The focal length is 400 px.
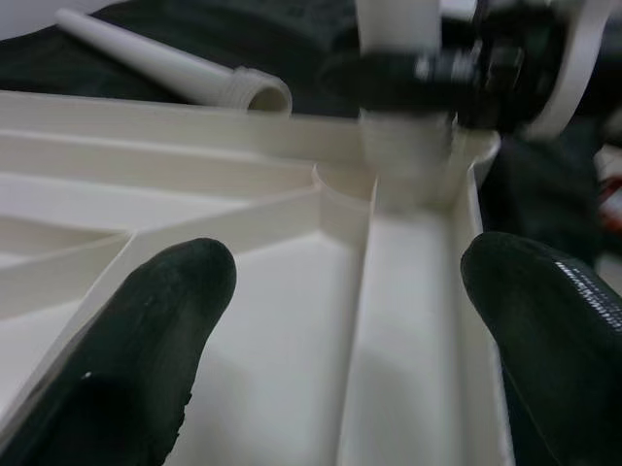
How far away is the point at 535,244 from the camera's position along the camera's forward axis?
78 mm

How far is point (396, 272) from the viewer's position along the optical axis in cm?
17.8

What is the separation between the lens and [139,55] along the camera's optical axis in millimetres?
325

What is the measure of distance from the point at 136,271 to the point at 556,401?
7.9 cm

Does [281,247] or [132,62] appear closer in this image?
[281,247]

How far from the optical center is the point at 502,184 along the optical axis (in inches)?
9.25

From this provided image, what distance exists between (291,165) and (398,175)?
0.06 metres

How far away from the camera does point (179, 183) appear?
9.12 inches

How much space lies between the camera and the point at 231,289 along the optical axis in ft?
0.31

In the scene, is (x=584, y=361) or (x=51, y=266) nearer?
(x=584, y=361)

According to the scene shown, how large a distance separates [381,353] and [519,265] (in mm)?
80

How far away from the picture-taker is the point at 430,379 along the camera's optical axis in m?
0.14

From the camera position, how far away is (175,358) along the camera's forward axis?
68mm

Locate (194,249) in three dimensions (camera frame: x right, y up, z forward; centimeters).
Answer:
(-2.6, -0.4, 8.3)

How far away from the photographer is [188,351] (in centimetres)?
7.3

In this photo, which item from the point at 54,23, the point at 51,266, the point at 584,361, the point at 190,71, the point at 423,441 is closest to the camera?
the point at 584,361

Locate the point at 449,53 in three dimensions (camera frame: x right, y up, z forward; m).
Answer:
(0.054, 0.071, 0.161)

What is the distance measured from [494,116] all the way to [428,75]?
3.6 cm

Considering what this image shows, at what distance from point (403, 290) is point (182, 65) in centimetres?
23.3

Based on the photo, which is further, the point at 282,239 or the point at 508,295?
the point at 282,239

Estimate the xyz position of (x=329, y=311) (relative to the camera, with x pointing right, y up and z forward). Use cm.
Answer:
(0.5, -3.4, 16.2)

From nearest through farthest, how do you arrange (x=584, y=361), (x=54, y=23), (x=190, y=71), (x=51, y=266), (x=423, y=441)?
(x=584, y=361)
(x=423, y=441)
(x=51, y=266)
(x=190, y=71)
(x=54, y=23)

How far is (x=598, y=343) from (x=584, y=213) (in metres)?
0.20
